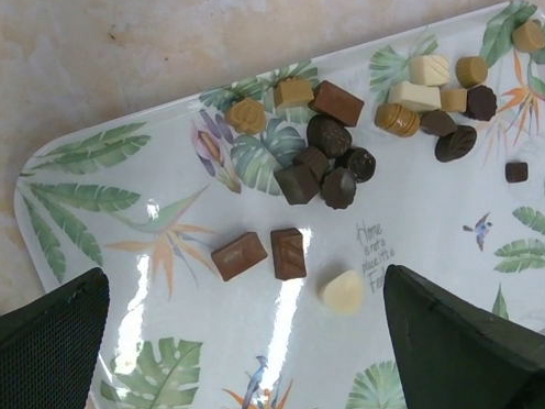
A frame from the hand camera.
Find the difference in distance from the camera, point (354, 396) versus point (84, 363). Report lengths in millimetres. Answer in a sentence.
Answer: The camera's distance to point (354, 396) is greater than its distance to point (84, 363) by 265 millimeters.
point (60, 74) further than 600 millimeters from cam
Answer yes or no.
Answer: No
For this image, determine the depth of point (147, 294). Report lengths in millimetres. Answer in a sentence.
Answer: The camera sees point (147, 294) at a depth of 324 millimeters.
Distance of point (377, 269) from the lens (millimetres)? Answer in a sentence.
Answer: Point (377, 269) sits 383 millimeters from the camera.
Depth-wise, how much farther is point (464, 47) than point (222, 363) (millimetres)? Answer in a sentence.
Answer: Depth-wise, point (464, 47) exceeds point (222, 363) by 56 millimeters.
